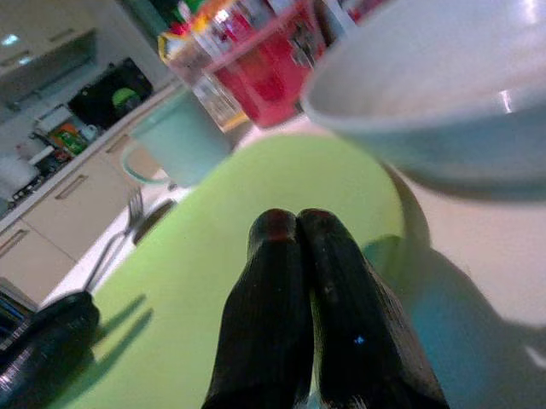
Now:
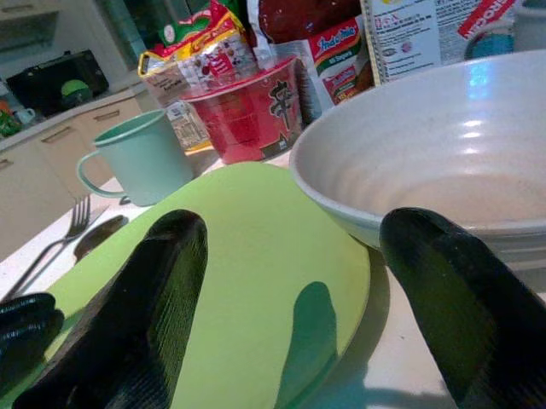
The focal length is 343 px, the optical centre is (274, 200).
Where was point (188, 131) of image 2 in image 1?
[221, 105]
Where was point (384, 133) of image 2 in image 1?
[420, 42]
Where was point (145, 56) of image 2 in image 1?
[164, 39]
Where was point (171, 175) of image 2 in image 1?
[207, 151]
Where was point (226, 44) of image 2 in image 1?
[239, 3]
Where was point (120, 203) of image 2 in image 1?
[168, 188]
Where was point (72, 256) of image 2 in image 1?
[133, 245]
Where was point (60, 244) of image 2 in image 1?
[121, 237]
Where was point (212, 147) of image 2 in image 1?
[245, 115]
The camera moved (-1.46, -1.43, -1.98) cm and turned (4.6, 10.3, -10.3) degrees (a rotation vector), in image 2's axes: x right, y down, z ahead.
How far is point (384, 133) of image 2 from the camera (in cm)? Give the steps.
Same point in image 1: (420, 42)
Lens distortion: small
Without the rotation = (420, 42) rotated by (-4.6, -10.3, 10.3) degrees = (370, 103)
Disparity in y = 103 - 133 = -30 px
Pixels from centre = 103 - 200 = -97 px
Depth = (focal length * move down - pixels from centre * move ahead) / disparity = (343 * (-1.43) - (-97) * (-1.98)) / (-30) = (-490.49 - 192.06) / (-30) = -682.55 / (-30) = 22.8 cm
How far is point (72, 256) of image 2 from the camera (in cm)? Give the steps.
Same point in image 1: (133, 245)
Lens distortion: small
Without the rotation = (133, 245) rotated by (-4.6, -10.3, 10.3) degrees = (43, 244)
Disparity in x = 43 - 72 = -29 px
Pixels from centre = 43 - 274 = -231 px
Depth = (focal length * move right - pixels from centre * move ahead) / disparity = (343 * (-1.46) - (-231) * (-1.98)) / (-29) = (-500.78 - 457.38) / (-29) = -958.16 / (-29) = 33.0 cm
